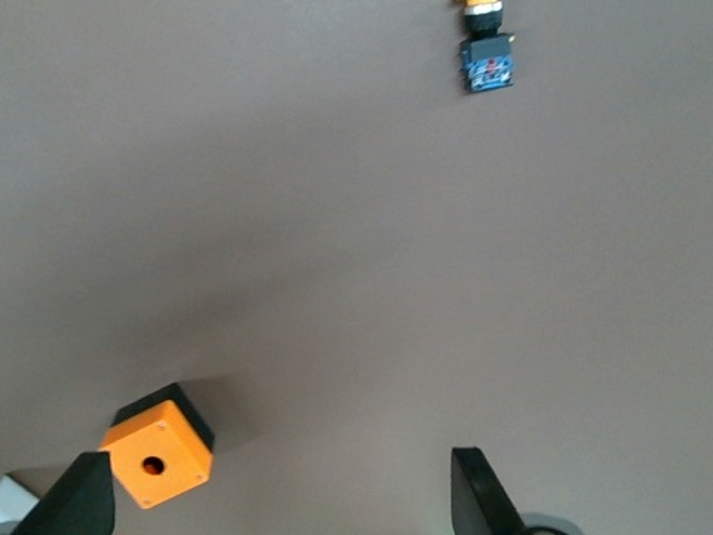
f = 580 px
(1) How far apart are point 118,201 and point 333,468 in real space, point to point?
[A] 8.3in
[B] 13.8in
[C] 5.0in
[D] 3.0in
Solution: B
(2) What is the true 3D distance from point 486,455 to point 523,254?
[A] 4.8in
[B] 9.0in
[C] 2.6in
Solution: B
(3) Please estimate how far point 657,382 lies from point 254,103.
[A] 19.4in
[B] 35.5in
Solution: A
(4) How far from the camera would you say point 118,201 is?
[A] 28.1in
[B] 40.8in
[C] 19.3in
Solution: C
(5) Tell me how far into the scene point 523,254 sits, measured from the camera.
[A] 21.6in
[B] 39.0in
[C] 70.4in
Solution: A
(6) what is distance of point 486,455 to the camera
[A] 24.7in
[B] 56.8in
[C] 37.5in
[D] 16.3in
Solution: A
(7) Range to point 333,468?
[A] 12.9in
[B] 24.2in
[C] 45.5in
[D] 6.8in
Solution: B
